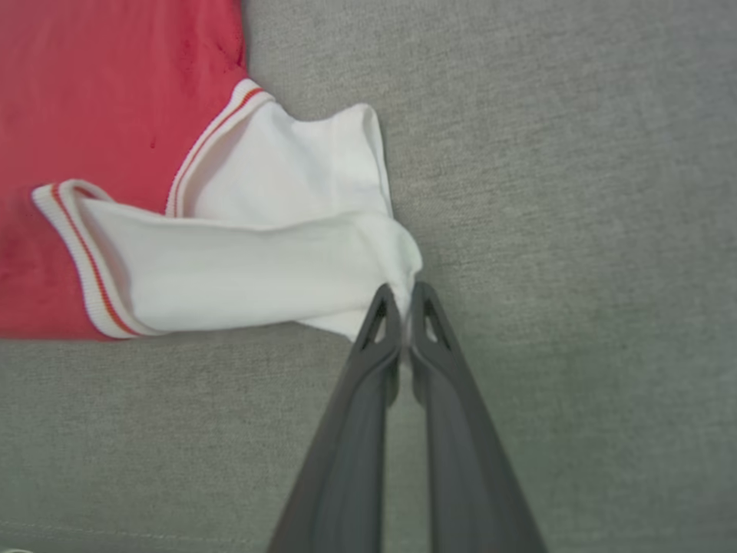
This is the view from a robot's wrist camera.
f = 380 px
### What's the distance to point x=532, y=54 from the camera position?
126 mm

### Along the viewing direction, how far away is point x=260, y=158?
144 mm

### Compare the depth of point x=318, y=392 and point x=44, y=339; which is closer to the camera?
Point x=318, y=392

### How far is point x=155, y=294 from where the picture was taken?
133 mm

